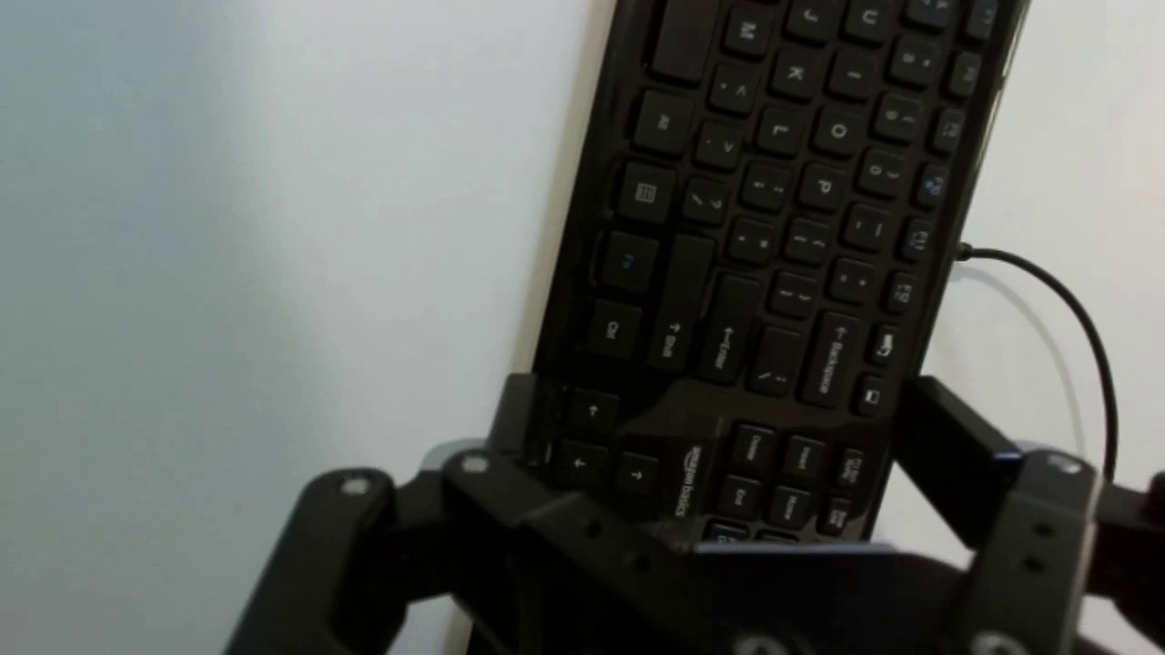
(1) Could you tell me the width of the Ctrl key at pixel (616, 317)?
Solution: About 0.016 m.
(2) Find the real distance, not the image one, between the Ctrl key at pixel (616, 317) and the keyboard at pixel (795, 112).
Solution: About 0.091 m.
